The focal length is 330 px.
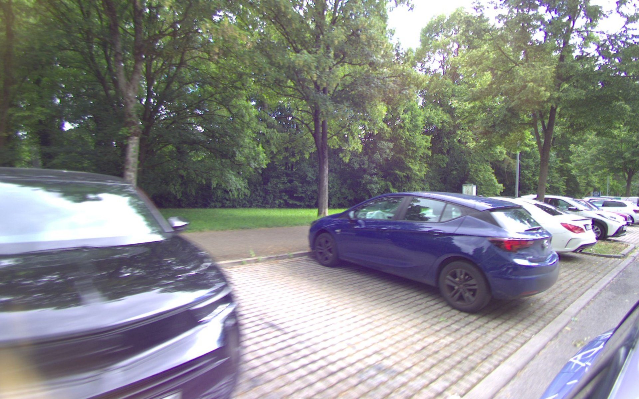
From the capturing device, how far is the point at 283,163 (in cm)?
3147

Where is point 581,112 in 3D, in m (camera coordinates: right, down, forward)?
(7.82, -2.36, 9.71)

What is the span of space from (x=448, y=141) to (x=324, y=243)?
1350 inches

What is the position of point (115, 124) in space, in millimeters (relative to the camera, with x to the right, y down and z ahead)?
(-8115, -2775, 13436)

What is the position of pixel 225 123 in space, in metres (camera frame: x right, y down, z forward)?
(-4.74, -3.65, 17.43)

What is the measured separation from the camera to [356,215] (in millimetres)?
5613

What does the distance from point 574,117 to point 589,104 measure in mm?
602

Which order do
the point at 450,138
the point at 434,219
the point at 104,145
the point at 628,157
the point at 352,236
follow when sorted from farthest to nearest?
the point at 450,138, the point at 628,157, the point at 104,145, the point at 352,236, the point at 434,219

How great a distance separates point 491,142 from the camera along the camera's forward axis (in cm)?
1250

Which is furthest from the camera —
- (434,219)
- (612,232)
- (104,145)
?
(104,145)

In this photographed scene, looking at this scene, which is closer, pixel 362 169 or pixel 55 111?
pixel 55 111

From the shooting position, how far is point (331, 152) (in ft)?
122

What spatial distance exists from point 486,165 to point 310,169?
1810 cm

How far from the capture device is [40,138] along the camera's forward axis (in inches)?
956

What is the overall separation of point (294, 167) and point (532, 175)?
2656cm

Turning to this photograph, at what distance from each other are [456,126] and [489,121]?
2835 centimetres

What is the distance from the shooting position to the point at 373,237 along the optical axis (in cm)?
531

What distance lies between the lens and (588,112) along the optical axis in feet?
31.2

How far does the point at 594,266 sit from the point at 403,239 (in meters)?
5.24

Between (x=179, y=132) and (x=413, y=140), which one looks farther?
(x=413, y=140)

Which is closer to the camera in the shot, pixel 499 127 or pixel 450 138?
pixel 499 127

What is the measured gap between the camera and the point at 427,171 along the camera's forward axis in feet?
109

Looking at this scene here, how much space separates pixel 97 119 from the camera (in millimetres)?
16784
